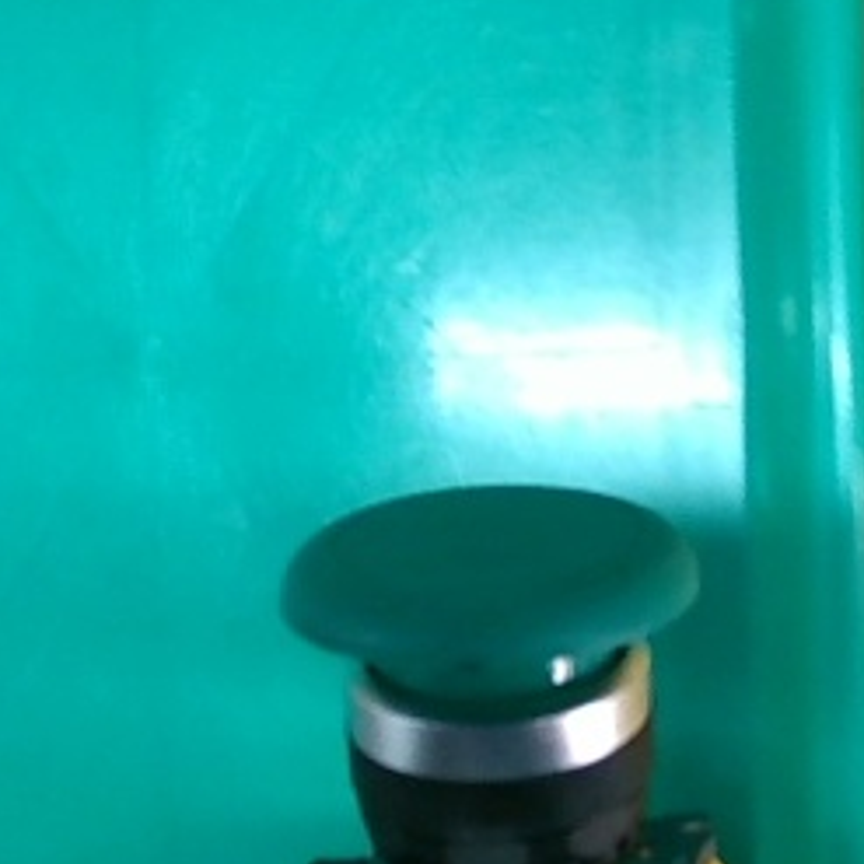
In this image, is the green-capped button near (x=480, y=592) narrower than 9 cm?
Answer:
yes
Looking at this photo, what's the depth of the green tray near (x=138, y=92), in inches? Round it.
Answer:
approx. 10 in
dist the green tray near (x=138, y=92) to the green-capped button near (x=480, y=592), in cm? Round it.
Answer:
approx. 16 cm
